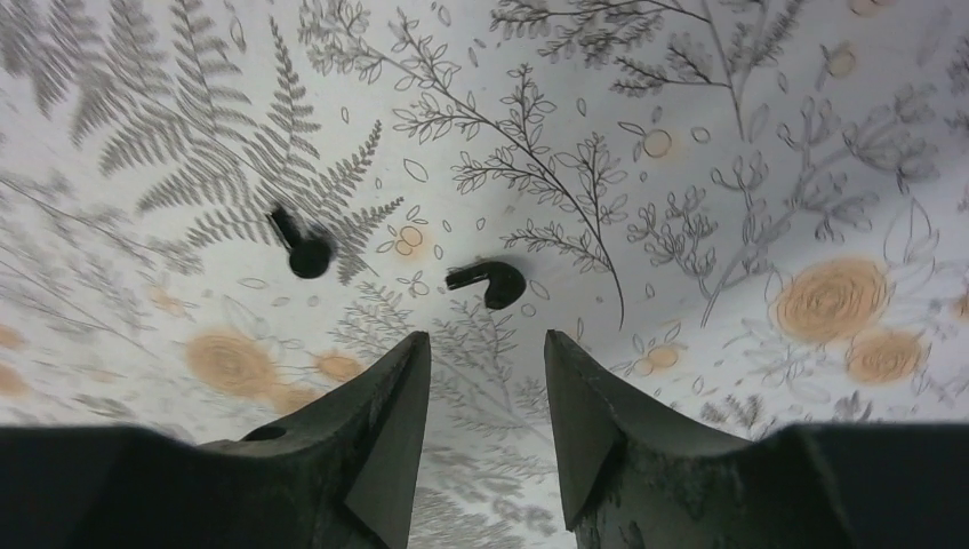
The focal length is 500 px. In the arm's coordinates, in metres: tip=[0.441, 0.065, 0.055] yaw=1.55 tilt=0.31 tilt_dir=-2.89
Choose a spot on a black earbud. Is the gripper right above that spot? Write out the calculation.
Black earbud: at (506, 280)
Going straight down, the gripper lands at: (498, 256)
Gap right in the image ≈ 0.003 m
Gap up in the image ≈ -0.009 m
Image right, in the arm's axes = (cos(yaw), sin(yaw)) = (cos(1.55), sin(1.55)) = (0.021, 1.000)
Image up, in the arm's axes = (-sin(yaw), cos(yaw)) = (-1.000, 0.021)
Move = gap right × image right + gap up × image up = 0.003 × (0.021, 1.000) + (-0.009) × (-1.000, 0.021) = (0.009, 0.003) m
New position = tip + move = (0.441, 0.065) + (0.009, 0.003) = (0.450, 0.068) m
Distance to move = √(0.009² + 0.003²) = 0.009 m
Lined up (within 0.02 m)? 0.009 < 0.02, so yes
